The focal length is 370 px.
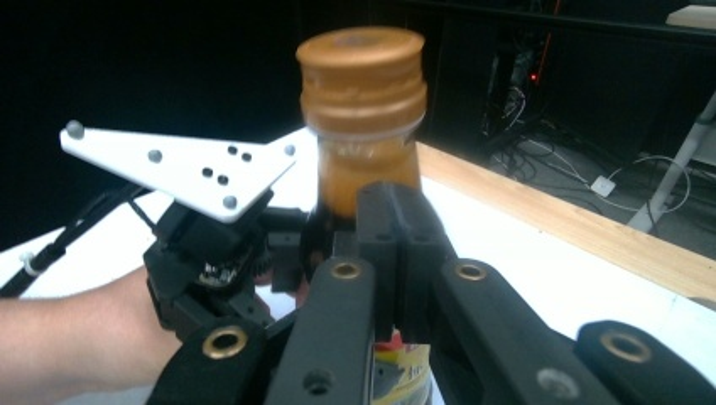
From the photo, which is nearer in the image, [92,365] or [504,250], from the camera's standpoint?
[92,365]

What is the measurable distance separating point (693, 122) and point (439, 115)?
894 mm

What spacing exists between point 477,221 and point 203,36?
79.4 cm

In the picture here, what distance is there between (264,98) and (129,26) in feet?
1.205

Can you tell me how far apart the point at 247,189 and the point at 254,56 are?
3.083 ft

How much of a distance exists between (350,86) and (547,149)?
6.703 feet

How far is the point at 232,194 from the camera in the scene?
0.483ft

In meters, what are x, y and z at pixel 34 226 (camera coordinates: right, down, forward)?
(-0.687, 0.053, 0.776)

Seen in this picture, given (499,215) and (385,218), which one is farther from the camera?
(499,215)

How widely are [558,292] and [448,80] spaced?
50.35 inches

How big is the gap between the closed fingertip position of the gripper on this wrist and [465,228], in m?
0.309

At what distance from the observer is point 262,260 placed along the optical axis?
0.195 metres

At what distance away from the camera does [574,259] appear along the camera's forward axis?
1.178ft

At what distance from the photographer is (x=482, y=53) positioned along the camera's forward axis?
1.400 meters

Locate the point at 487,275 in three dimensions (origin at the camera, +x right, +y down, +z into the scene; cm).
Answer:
(2.5, 1.4, 7.0)

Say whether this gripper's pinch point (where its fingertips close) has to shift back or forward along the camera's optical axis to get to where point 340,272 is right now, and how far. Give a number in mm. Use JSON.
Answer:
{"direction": "back", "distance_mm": 40}

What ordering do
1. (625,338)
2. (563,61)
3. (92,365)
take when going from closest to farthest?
(625,338) → (92,365) → (563,61)

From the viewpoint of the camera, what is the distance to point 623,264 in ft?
1.239

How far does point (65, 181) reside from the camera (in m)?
0.784

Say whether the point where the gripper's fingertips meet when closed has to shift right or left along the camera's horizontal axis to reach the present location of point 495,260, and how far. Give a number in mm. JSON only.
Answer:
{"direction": "right", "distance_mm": 127}

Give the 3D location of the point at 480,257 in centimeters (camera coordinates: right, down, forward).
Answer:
(12.2, 5.5, 36.4)

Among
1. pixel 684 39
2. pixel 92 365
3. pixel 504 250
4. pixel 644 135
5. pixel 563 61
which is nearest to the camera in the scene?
pixel 92 365

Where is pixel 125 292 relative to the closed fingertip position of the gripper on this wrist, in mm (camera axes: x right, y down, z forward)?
(-124, 39, 69)

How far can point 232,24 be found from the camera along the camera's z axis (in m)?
0.903

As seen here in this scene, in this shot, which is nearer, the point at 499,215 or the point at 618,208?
the point at 499,215

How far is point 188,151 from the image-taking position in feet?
0.496

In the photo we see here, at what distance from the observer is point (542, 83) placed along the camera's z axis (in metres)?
1.869
